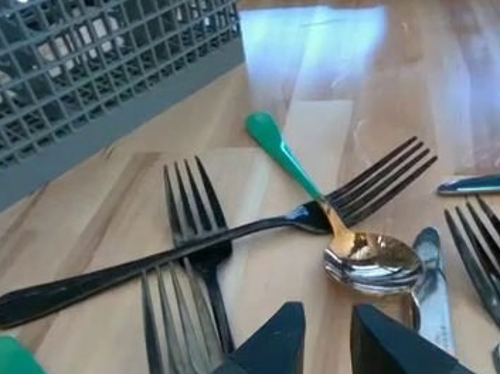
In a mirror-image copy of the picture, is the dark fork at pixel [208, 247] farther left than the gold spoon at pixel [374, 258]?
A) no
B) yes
A)
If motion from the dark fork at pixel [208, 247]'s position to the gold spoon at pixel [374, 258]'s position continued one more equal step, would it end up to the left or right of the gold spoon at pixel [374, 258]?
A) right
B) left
A)
